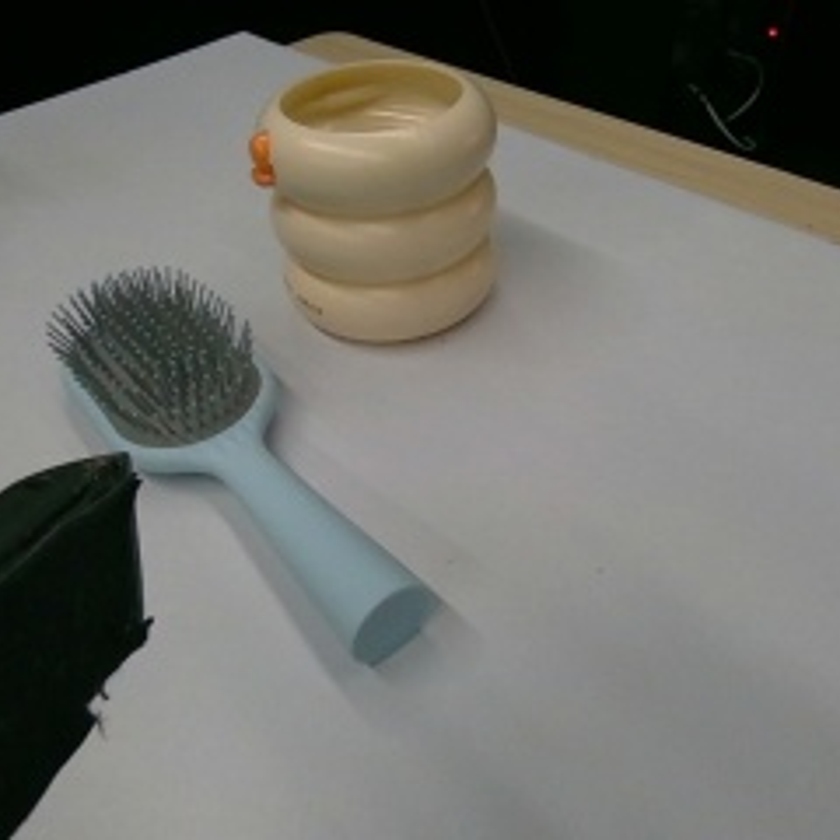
Input: What distance separates the handle at (376, 603) from the hairbrush at (169, 379)?
Output: 14.2 cm
Input: What does the handle at (376, 603) measure across?
Output: 2.5 cm
Input: Which is nearer in depth, the handle at (376, 603) or the hairbrush at (169, 379)?
Output: the handle
